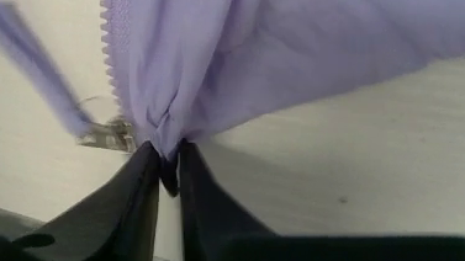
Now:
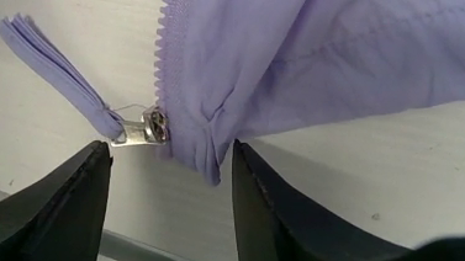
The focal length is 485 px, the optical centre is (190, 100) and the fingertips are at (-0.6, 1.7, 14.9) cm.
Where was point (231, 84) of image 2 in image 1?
[174, 86]
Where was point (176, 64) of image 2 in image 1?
[124, 73]
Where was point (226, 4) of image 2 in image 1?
out of view
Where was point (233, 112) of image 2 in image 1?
[179, 116]
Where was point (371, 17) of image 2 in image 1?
out of view
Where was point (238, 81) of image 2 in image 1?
[181, 82]
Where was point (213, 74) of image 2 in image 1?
[157, 77]
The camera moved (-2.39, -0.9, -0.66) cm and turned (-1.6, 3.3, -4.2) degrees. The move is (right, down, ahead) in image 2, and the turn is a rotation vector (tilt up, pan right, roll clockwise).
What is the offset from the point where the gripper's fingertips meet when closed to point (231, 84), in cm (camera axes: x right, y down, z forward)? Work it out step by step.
Match in image 1: (174, 86)
Lens distortion: small
Without the rotation = (174, 86) rotated by (1.6, -3.3, 4.2) degrees = (148, 70)
Shift in x = 148 - 231 = -83 px
Pixels from centre = 148 - 190 = -42 px
Depth = (focal length * move right - pixels from centre * move ahead) / shift = (485 * (-2.39) - (-42) * (-0.66)) / (-83) = (-1159.15 - 27.72) / (-83) = -1186.87 / (-83) = 14.3 cm
Right of the camera = (x - centre x) * depth / focal length = (231 - 190) * 14.3 / 485 = 1.2 cm
Down from the camera = (y - centre y) * depth / focal length = (84 - 100) * 14.3 / 485 = -0.5 cm
From the fingertips = (right, down, depth) - fingertips = (1.2, -0.5, 14.3) - (-0.6, 1.7, 14.9) = (1.8, -2.2, -0.6) cm
Between the fingers? no
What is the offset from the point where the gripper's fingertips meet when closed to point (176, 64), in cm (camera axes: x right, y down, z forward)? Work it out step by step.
Match in image 1: (124, 73)
Lens distortion: small
Without the rotation = (124, 73) rotated by (1.6, -3.3, 4.2) degrees = (98, 53)
Shift in x = 98 - 176 = -78 px
Pixels from centre = 98 - 190 = -92 px
Depth = (focal length * move right - pixels from centre * move ahead) / shift = (485 * (-2.39) - (-92) * (-0.66)) / (-78) = (-1159.15 - 60.72) / (-78) = -1219.87 / (-78) = 15.6 cm
Right of the camera = (x - centre x) * depth / focal length = (176 - 190) * 15.6 / 485 = -0.5 cm
Down from the camera = (y - centre y) * depth / focal length = (64 - 100) * 15.6 / 485 = -1.2 cm
From the fingertips = (right, down, depth) - fingertips = (-0.5, -1.2, 15.6) - (-0.6, 1.7, 14.9) = (0.1, -2.9, 0.7) cm
Between the fingers? no
